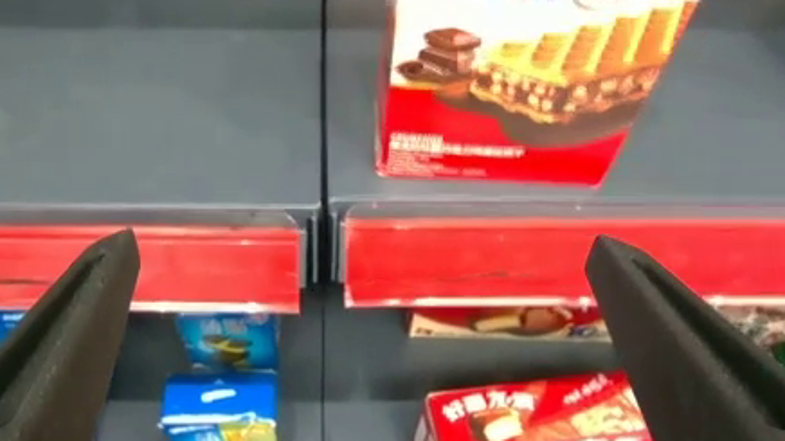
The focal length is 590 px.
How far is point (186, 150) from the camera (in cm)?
28.6
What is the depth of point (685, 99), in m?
0.30
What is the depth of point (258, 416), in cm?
50.0
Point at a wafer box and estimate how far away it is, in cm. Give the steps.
Location: (537, 27)
Edge pixels: (386, 53), (663, 66)
Size in the image = sqrt((663 - 386)^2 + (66 - 53)^2) = 277 px
Actual size: about 10.0 cm
Distance from the camera = focal length * actual size / size in the image = 590 * 10.0 / 277 = 21.3 cm
